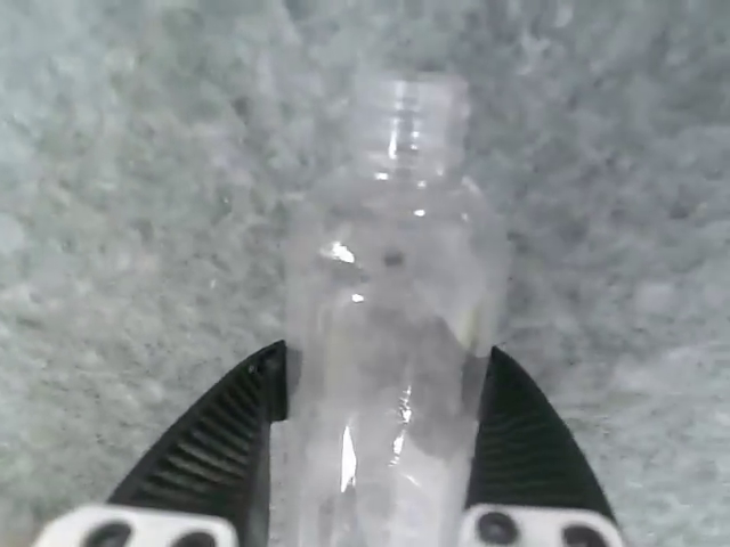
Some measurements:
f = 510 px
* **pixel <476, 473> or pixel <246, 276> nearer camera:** Pixel <476, 473>.
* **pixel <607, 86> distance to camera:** 4.0 inches.
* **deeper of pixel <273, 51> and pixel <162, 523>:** Pixel <273, 51>.
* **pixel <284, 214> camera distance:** 4.7 inches.
